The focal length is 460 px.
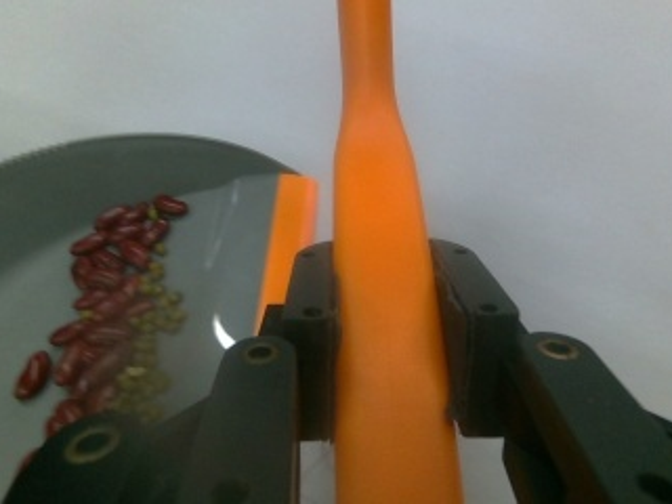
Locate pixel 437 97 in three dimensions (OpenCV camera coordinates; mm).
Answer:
(53, -80, 236)

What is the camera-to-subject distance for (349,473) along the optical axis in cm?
7.2

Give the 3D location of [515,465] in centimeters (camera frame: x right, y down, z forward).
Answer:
(2.8, 3.3, 7.1)

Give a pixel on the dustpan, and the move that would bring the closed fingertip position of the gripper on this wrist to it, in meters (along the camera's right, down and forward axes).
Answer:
[22, 221], offset (-0.137, -0.019, 0.073)

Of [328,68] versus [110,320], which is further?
[328,68]

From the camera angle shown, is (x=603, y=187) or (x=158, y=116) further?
(x=158, y=116)

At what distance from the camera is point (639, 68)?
24.1 centimetres

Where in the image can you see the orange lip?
[284, 238]

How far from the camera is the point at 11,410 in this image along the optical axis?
155 mm

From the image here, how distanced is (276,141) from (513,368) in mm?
178

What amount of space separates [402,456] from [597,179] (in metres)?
0.176

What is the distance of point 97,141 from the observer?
19.7 centimetres

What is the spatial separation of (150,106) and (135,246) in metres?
0.096

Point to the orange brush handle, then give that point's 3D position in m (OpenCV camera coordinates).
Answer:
[379,261], at (0.009, 0.002, 0.095)

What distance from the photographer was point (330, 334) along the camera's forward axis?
0.078 m

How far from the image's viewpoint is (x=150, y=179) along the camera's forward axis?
0.204 metres

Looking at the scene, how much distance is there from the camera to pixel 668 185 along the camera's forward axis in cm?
19.5

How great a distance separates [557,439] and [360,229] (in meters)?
0.061

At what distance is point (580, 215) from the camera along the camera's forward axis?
188mm

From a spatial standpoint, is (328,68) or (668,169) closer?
(668,169)
